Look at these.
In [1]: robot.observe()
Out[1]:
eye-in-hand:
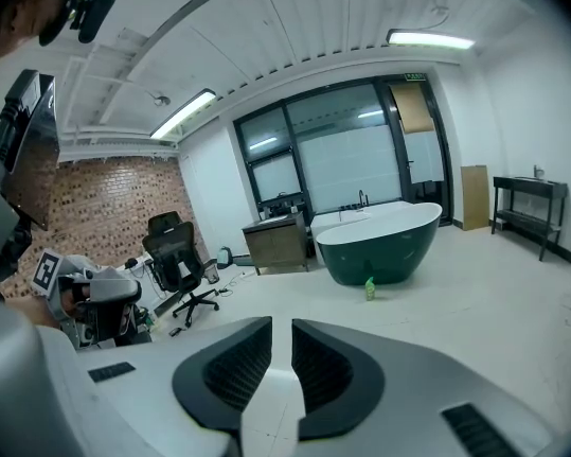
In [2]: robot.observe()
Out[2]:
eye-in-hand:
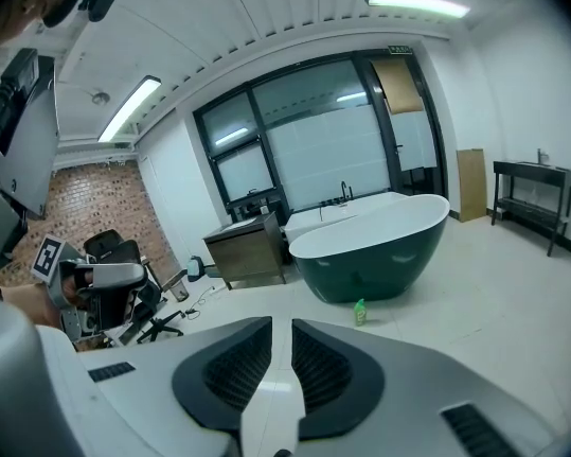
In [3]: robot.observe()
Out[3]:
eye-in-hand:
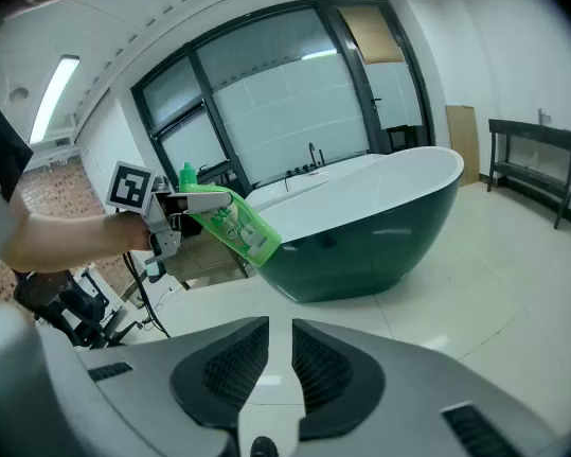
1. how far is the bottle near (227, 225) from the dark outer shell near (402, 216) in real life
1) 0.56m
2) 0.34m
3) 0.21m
1)
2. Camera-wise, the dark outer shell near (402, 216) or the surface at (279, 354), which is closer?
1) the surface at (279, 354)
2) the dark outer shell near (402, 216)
2)
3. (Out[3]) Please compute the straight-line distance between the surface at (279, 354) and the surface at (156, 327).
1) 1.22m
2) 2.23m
1)
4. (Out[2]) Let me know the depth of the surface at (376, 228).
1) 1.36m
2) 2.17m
1)
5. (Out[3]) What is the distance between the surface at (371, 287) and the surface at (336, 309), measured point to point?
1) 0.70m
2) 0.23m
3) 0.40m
2)
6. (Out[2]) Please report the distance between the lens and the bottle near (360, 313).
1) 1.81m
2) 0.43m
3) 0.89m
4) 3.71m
3)
